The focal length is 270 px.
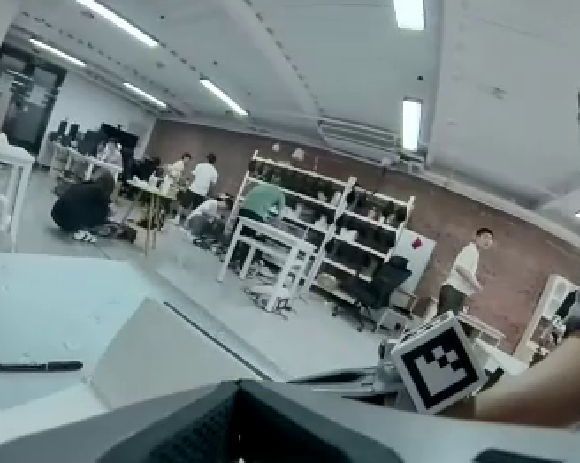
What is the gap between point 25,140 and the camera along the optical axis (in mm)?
3286

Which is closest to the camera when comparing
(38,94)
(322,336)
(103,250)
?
(103,250)

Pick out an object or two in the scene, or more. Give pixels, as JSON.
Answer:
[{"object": "notebook", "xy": [138, 356]}]

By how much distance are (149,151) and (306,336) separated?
14.323 feet

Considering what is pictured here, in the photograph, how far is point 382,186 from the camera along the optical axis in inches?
175.18

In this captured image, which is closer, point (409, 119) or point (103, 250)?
point (103, 250)

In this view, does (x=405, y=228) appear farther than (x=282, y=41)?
Yes

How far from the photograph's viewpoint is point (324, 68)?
3.139 m

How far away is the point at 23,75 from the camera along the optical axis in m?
2.953

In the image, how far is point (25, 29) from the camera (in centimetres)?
259.9

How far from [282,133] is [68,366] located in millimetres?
4872

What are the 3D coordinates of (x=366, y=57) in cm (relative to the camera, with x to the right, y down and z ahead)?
(89.0, -187.1, 267.4)

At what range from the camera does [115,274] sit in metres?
0.554

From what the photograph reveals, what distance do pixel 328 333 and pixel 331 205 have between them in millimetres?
2175

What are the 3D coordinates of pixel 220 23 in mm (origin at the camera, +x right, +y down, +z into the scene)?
(-721, -2510, 2700)

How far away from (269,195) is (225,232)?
1.474 metres

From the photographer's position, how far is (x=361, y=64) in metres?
2.833

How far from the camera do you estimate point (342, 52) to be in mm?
2716
